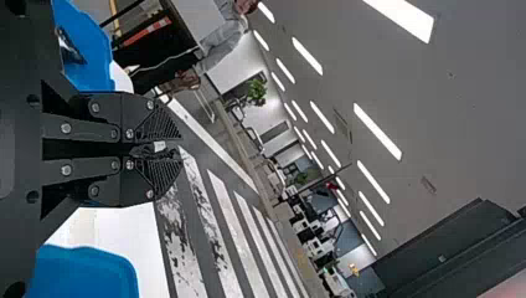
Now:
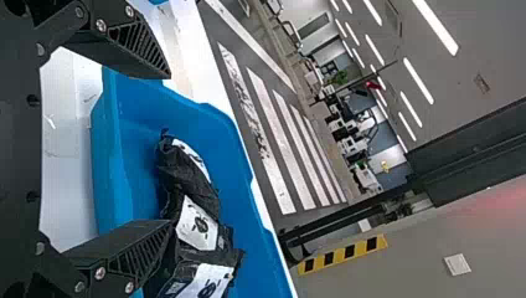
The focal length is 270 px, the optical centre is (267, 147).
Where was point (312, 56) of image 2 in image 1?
[274, 158]
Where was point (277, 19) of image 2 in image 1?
[241, 125]
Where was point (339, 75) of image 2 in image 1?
[300, 175]
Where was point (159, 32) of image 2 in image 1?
hidden
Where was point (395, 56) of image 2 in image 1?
[349, 159]
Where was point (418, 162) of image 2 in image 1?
[387, 275]
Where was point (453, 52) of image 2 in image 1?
[398, 157]
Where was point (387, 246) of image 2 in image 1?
out of view
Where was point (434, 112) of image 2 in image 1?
[393, 211]
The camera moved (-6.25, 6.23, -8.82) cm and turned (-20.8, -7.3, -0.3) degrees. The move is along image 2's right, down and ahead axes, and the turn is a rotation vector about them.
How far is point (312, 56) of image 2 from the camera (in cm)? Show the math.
Same point in image 1: (274, 158)
Lens distortion: small
Without the rotation = (274, 158) rotated by (20.8, 7.3, 0.3) degrees = (311, 56)
Disparity in x = 311 - 312 = -1 px, too small to triangulate
Depth by eye: about 892.3 cm
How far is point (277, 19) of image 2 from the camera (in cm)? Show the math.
Same point in image 1: (241, 125)
Lens distortion: small
Without the rotation = (241, 125) rotated by (20.8, 7.3, 0.3) degrees = (275, 19)
Disparity in x = 275 - 277 = -2 px, too small to triangulate
Depth by eye: about 824.8 cm
